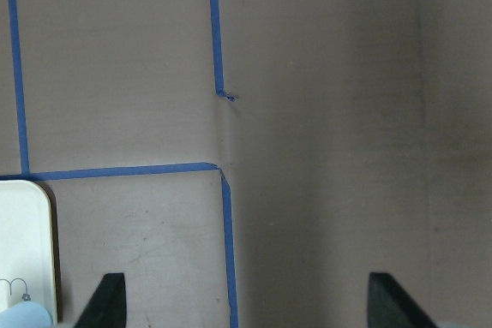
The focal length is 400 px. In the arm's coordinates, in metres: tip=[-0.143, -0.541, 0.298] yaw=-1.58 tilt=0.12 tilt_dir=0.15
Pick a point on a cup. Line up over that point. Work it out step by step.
Cup: pixel (24, 319)
Where the gripper would land: (237, 186)
Gap right in the picture ≈ -0.239 m
Gap up in the picture ≈ -0.138 m
Picture right, in the arm's axes = (cos(yaw), sin(yaw)) = (cos(-1.58), sin(-1.58)) = (-0.009, -1.000)
Picture up, in the arm's axes = (-sin(yaw), cos(yaw)) = (1.000, -0.009)
Move = gap right · picture right + gap up · picture up = -0.239 · (-0.009, -1.000) + (-0.138) · (1.000, -0.009) = (-0.136, 0.240) m
Goal = tip + move = (-0.143, -0.541) + (-0.136, 0.240) = (-0.279, -0.301) m
Distance to move = √((-0.136)² + 0.240²) = 0.276 m
Lined up already (within 0.02 m)? 0.276 ≥ 0.02, so no
